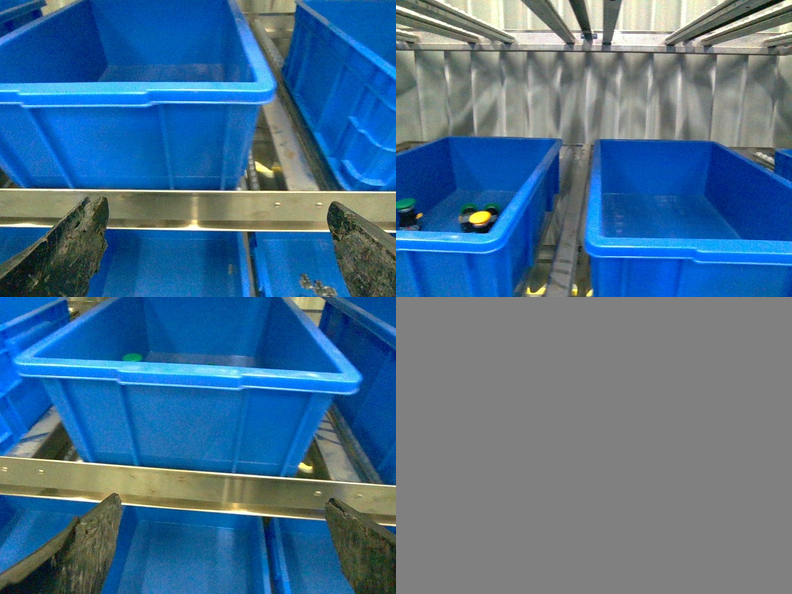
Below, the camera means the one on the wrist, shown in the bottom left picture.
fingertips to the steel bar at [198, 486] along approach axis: 17 centimeters
